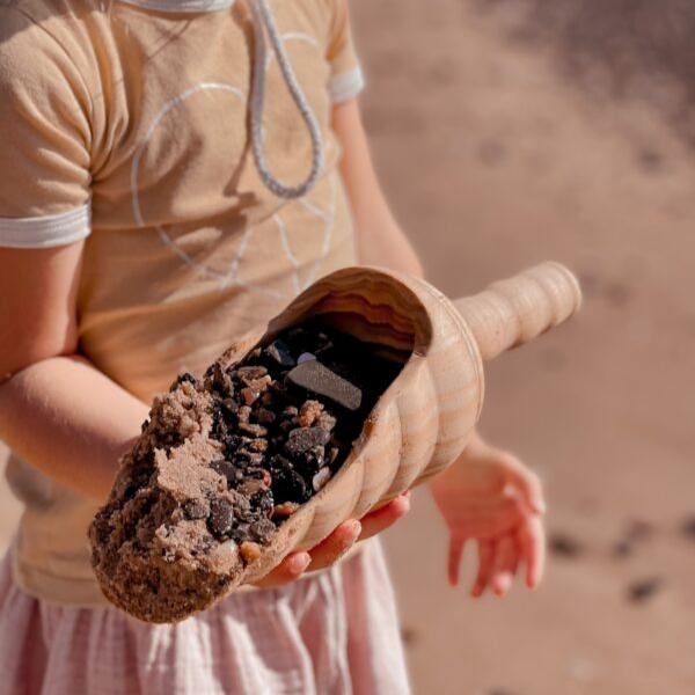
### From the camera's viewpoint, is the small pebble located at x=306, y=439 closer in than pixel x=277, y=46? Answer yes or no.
yes

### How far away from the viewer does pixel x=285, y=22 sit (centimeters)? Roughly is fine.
98 centimetres

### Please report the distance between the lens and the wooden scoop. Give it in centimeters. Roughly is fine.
84 centimetres

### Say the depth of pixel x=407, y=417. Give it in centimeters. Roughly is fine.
84 centimetres

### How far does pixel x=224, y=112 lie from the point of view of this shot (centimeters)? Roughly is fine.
95 centimetres

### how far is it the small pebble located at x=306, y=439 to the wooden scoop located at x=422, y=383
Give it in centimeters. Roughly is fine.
6 centimetres

